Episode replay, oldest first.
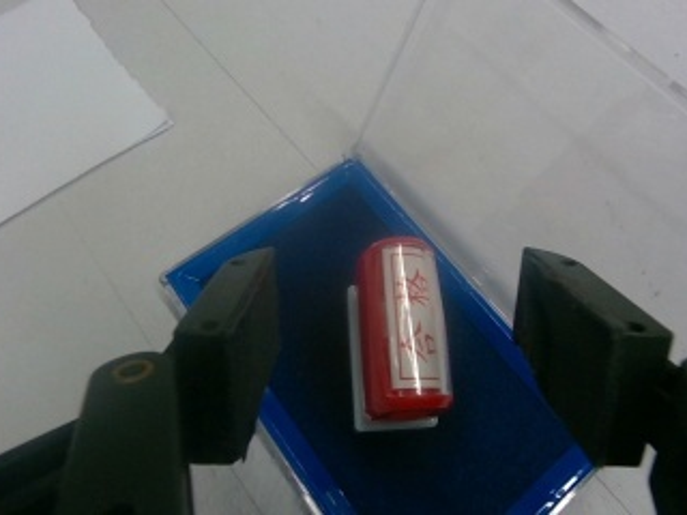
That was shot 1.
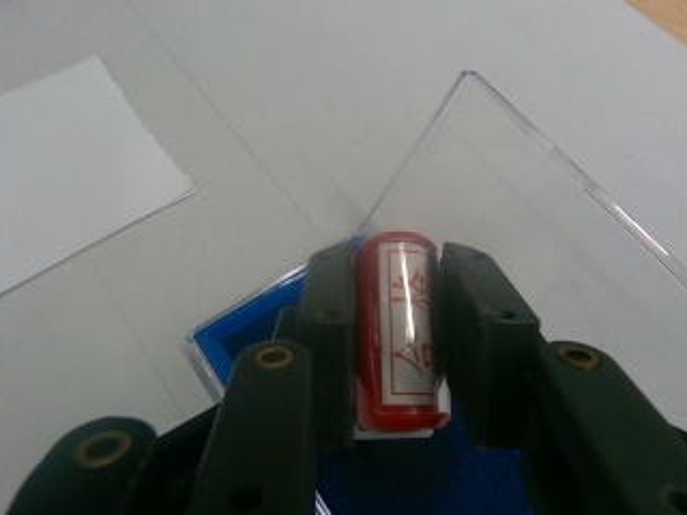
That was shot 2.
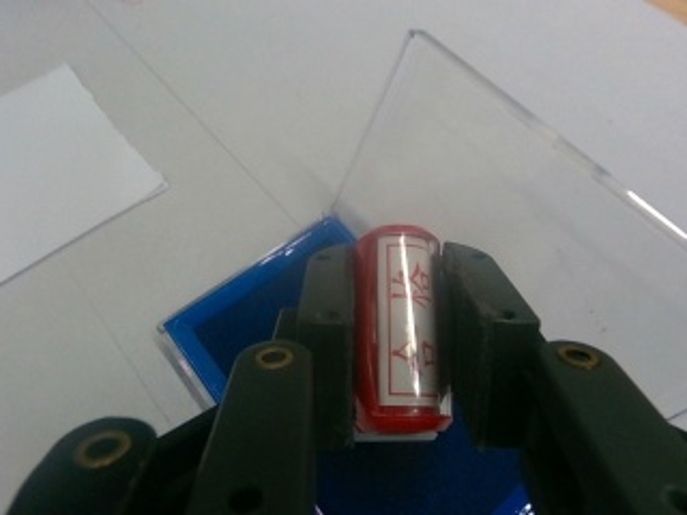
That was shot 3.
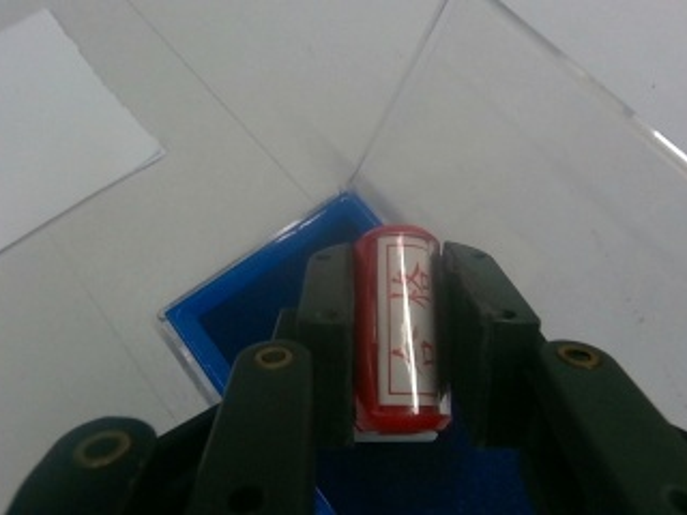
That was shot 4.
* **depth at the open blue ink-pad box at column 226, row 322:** 16.0 centimeters
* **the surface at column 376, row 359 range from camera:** 8.8 centimeters
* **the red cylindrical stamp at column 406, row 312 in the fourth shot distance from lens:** 9.1 centimeters
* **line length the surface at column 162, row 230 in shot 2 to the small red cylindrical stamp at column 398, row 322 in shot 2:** 16.0 centimeters
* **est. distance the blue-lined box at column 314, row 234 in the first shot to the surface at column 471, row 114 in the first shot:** 9.7 centimeters
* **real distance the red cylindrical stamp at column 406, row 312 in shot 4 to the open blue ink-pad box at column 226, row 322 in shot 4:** 8.8 centimeters
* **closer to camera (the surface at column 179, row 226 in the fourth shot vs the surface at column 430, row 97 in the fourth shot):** the surface at column 179, row 226 in the fourth shot
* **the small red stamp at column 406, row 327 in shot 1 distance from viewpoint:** 12.8 centimeters
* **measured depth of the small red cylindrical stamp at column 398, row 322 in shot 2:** 9.0 centimeters
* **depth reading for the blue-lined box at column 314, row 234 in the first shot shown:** 16.8 centimeters
